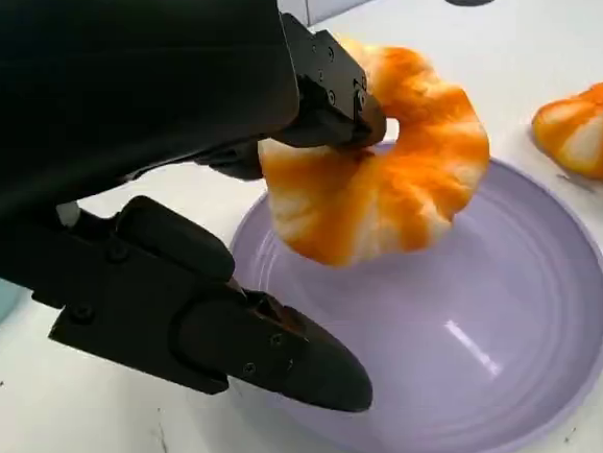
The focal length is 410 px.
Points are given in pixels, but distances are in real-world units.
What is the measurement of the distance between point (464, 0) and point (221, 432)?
1.656 ft

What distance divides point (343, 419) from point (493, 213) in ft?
0.524

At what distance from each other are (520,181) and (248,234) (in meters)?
0.175

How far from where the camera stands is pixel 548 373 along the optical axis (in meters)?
0.191

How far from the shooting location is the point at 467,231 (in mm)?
261

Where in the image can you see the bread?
[383,182]

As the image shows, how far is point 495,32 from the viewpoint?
41.4 cm

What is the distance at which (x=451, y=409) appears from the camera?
0.192 metres

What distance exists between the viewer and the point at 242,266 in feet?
0.860

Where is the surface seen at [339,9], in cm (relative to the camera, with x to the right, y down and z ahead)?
(4.6, -26.3, 49.4)

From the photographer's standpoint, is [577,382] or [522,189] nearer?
[577,382]

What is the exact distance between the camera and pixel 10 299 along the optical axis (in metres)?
0.281

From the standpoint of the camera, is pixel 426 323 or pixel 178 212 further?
pixel 178 212

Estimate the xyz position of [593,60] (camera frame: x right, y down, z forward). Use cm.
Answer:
(26.0, -14.9, 36.0)

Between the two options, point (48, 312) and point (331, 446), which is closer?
point (331, 446)

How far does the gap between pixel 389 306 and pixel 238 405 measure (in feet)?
0.326

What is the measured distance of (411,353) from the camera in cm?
21.8

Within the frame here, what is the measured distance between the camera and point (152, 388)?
229mm
